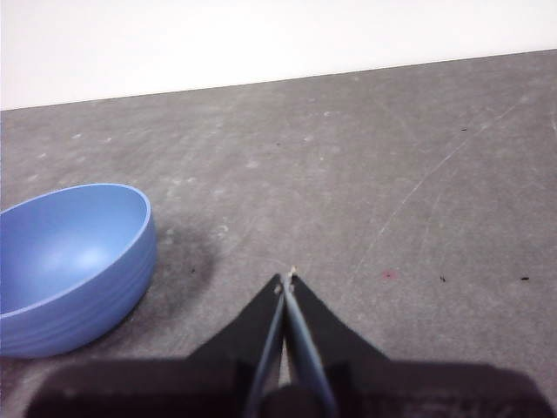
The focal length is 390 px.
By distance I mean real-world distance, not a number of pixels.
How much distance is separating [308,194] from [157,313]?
0.609 feet

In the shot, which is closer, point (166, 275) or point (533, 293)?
point (533, 293)

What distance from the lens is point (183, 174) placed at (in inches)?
19.20

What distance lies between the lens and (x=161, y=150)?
1.849 feet

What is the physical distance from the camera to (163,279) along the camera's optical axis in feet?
1.08

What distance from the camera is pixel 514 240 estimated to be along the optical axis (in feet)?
0.99

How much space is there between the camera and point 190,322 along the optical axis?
28.7 cm

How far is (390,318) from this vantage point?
0.26 m

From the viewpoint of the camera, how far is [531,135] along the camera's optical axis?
430mm

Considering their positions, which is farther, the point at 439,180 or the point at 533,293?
the point at 439,180

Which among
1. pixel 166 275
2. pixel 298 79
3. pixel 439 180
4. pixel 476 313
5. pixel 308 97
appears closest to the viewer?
pixel 476 313

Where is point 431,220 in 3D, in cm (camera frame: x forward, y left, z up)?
(33.7, -12.5, -1.1)

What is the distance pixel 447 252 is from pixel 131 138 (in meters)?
0.51

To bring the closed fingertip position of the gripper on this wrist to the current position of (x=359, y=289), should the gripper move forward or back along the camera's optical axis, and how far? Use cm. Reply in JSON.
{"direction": "forward", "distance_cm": 15.2}

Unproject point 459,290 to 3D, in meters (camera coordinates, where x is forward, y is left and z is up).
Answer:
(0.270, -0.120, -0.057)

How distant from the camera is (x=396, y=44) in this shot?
708 millimetres

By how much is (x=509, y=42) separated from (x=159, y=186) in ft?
2.06

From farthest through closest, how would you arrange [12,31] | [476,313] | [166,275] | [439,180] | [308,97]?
[12,31]
[308,97]
[439,180]
[166,275]
[476,313]

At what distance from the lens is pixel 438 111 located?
0.52 metres

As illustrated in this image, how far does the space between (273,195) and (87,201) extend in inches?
6.87

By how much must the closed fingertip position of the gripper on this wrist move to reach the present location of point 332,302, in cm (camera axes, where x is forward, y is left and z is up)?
(14.6, -3.3, -4.2)

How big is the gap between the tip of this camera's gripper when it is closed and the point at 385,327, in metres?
0.15

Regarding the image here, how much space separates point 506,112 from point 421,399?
522 millimetres

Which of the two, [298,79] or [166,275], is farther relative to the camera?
[298,79]

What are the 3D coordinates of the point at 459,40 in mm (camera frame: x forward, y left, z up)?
(686, -302, 291)

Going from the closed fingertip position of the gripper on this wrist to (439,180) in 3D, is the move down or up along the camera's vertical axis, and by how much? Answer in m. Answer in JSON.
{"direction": "up", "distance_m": 0.052}

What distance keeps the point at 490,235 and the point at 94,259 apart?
332mm
